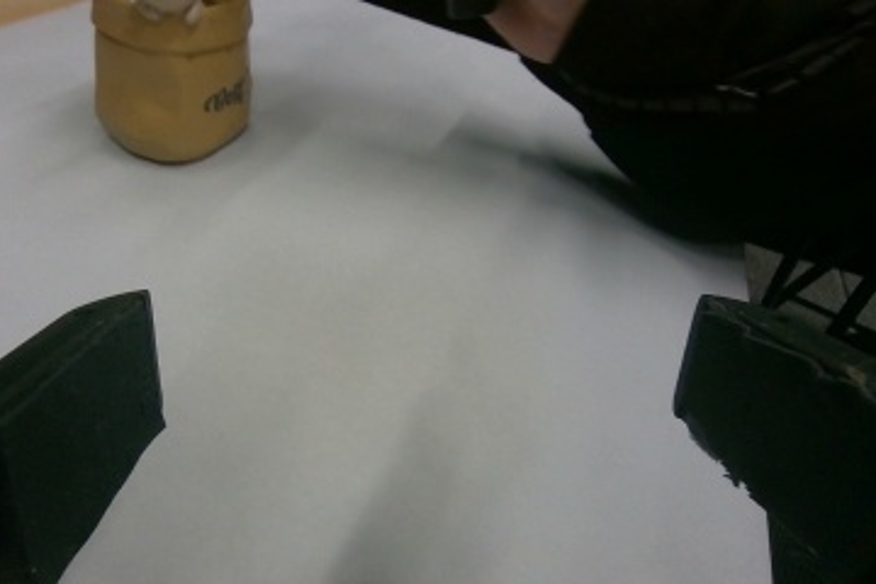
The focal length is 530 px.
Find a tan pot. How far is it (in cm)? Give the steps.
Pixel: (171, 66)
Opposite edges: (96, 81), (249, 81)
Size in the image = 249 − 96 = 153 px
Physical size ≈ 7.5 cm
Depth = focal length × physical size / size in the image = 530 × 7.5 / 153 = 26.0 cm
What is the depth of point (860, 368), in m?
0.062
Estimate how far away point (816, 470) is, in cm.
6.4
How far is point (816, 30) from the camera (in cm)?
22.7
